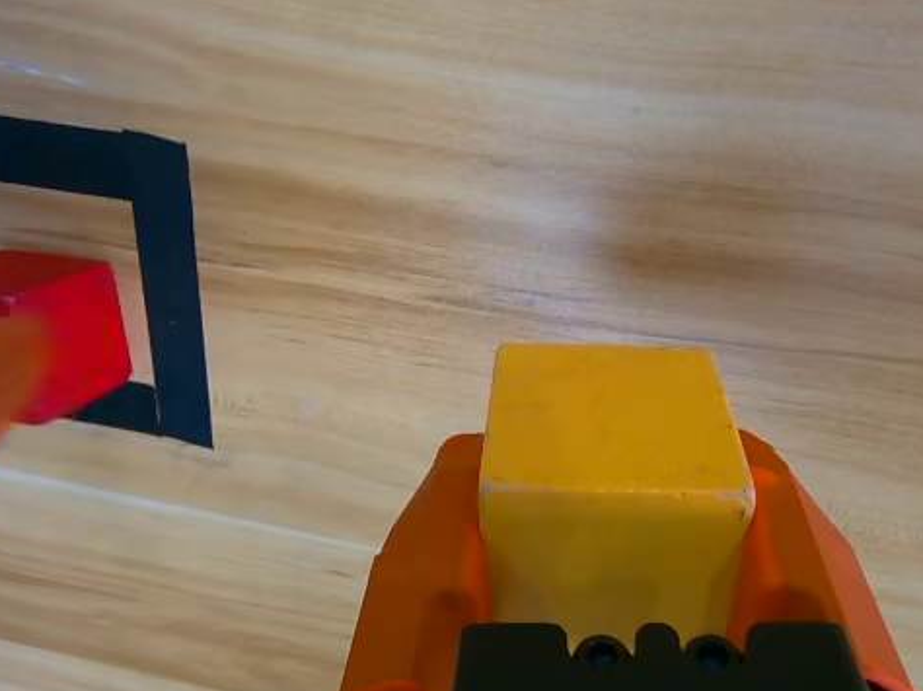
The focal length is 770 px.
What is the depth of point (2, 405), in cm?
20.4
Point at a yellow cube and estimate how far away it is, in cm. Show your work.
Pixel: (614, 444)
Edge pixels: (479, 494), (754, 498)
Size in the image = sqrt((754 - 479)^2 + (498 - 494)^2) = 275 px
True size: about 4.1 cm
Depth = focal length * true size / size in the image = 770 * 4.1 / 275 = 11.5 cm
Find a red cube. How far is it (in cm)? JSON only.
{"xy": [57, 331], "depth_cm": 22.2}
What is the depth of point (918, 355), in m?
0.211
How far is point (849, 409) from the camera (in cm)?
22.1
